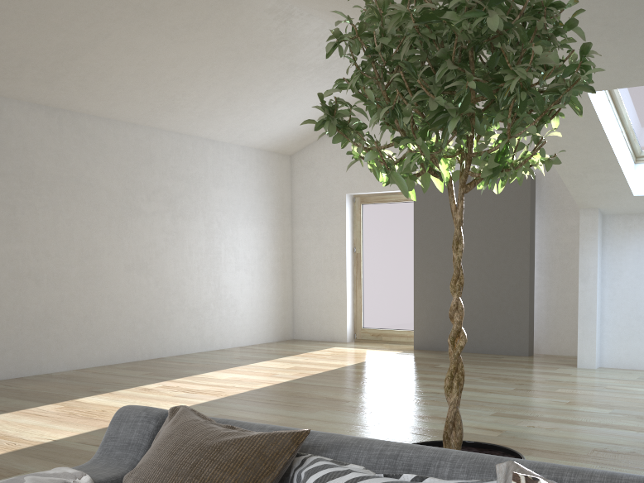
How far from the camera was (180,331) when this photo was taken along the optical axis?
9.39 metres

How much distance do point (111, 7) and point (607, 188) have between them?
16.1ft

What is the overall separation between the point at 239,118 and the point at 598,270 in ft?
15.8

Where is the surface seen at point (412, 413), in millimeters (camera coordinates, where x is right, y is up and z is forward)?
(677, -1294, 5392)

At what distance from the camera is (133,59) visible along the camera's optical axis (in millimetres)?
7720

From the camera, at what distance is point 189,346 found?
9.52 metres

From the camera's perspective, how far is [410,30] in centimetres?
180

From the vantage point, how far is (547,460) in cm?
399

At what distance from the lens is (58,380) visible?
737cm

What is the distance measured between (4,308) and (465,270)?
5236 mm

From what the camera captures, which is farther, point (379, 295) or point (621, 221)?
point (379, 295)

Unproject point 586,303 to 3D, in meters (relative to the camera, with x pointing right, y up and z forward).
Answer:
(2.83, -0.65, 7.65)

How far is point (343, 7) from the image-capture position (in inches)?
249

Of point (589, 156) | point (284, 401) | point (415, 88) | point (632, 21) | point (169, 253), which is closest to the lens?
point (415, 88)

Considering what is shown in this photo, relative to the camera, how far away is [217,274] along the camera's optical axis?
9964 millimetres

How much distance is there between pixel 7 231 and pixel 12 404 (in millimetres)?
2166

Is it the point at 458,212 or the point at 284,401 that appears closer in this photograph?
the point at 458,212

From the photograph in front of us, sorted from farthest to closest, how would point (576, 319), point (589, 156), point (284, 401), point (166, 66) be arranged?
point (576, 319) → point (166, 66) → point (589, 156) → point (284, 401)

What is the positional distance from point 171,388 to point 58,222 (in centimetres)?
244

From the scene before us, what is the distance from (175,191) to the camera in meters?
9.44

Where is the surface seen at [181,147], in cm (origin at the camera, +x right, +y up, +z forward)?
(-173, 115, 956)

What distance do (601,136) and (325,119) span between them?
4943 mm
